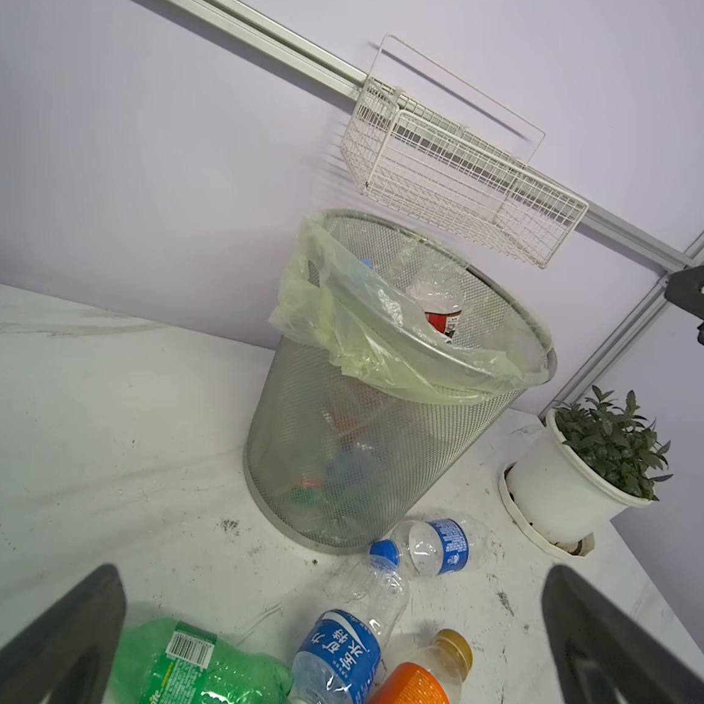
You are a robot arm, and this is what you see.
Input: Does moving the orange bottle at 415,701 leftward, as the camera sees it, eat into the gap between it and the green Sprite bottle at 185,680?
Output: yes
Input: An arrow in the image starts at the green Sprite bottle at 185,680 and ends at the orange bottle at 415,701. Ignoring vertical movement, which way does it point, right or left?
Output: right
